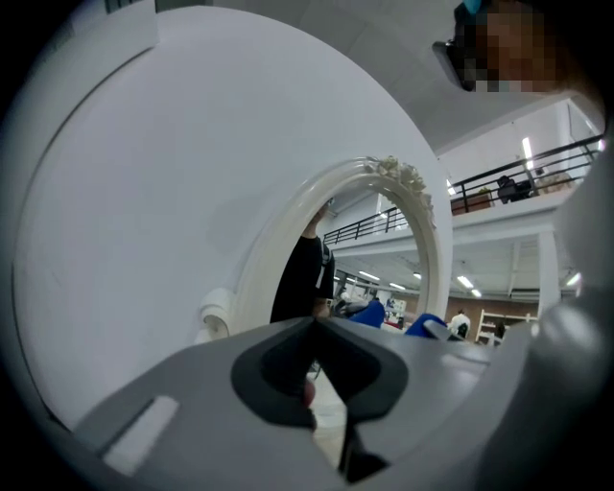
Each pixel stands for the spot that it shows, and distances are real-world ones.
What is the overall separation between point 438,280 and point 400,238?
9.869ft

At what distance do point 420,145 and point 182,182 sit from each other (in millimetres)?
926

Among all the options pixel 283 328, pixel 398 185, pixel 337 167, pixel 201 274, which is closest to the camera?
pixel 283 328

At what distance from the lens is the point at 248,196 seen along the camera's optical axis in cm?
20.4

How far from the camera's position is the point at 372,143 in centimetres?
33.1

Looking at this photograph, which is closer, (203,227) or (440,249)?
(203,227)

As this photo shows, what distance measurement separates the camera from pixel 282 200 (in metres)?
0.221

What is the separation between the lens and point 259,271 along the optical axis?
0.576 ft

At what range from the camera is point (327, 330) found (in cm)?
9.1

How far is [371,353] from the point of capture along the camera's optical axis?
5.6 cm

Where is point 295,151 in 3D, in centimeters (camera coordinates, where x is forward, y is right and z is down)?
(23.8, -3.0, -17.3)

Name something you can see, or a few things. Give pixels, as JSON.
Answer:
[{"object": "mirror", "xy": [384, 258]}]

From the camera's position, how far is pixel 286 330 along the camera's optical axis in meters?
0.083

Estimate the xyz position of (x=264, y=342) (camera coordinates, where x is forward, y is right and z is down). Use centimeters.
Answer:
(6.6, -2.5, 5.1)

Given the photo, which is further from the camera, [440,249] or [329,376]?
[440,249]

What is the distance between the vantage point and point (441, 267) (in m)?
0.354

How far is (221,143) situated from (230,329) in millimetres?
290

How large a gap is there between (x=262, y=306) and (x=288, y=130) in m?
0.315
